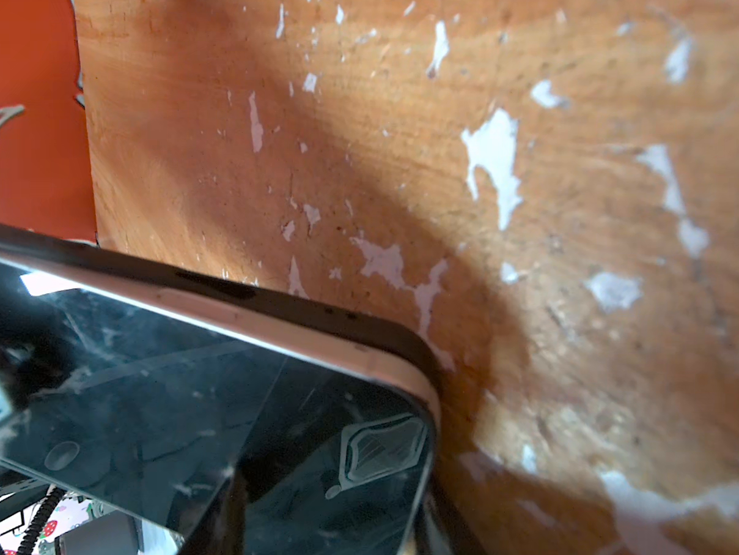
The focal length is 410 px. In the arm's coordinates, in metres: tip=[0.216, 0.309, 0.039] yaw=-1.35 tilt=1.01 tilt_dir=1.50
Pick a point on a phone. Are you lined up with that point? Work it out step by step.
Phone: at (181, 374)
Spot straight below the gripper: (325, 494)
Gap right in the picture ≈ -0.015 m
Gap up in the picture ≈ 0.029 m
Picture right, in the arm's axes = (cos(yaw), sin(yaw)) = (cos(-1.35), sin(-1.35)) = (0.219, -0.976)
Picture up, in the arm's axes = (-sin(yaw), cos(yaw)) = (0.976, 0.219)
Move = gap right * picture right + gap up * picture up = -0.015 * (0.219, -0.976) + 0.029 * (0.976, 0.219) = (0.025, 0.021) m
Goal = tip + move = (0.216, 0.309) + (0.025, 0.021) = (0.241, 0.330) m
Distance to move = sqrt(0.025^2 + 0.021^2) = 0.033 m
Lined up (within 0.02 m)? 0.033 >= 0.02, so no
